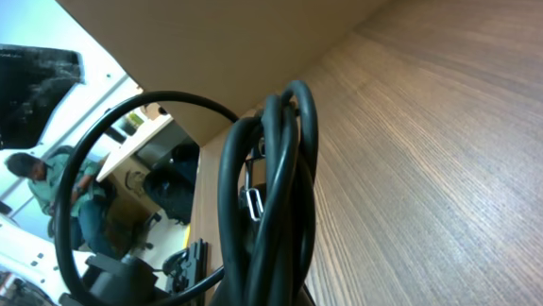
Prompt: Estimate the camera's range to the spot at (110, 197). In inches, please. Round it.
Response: 93in.

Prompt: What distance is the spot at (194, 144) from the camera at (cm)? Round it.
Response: 222cm.

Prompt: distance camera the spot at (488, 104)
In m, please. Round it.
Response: 0.37m.

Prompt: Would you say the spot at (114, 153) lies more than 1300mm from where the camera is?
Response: Yes.

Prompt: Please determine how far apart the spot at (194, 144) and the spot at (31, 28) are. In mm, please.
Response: 1252mm.

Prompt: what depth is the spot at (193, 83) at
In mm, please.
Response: 781mm.

